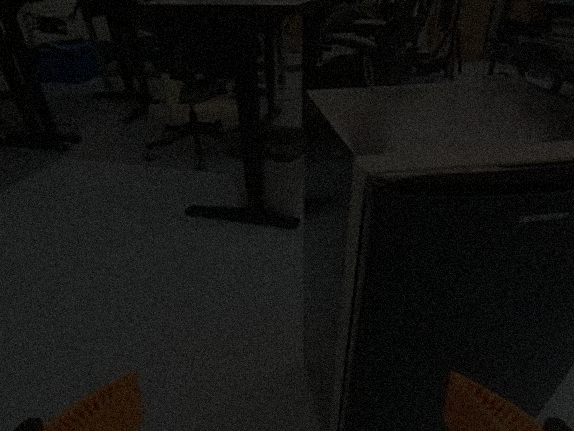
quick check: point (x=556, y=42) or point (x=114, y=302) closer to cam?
point (x=114, y=302)
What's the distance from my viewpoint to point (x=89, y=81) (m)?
4.77 meters
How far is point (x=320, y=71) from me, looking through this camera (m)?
2.35 meters
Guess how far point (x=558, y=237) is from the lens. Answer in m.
0.54 meters
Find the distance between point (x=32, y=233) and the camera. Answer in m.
1.94 meters
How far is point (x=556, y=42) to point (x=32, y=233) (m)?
5.32 meters
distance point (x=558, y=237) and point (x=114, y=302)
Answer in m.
1.42 meters
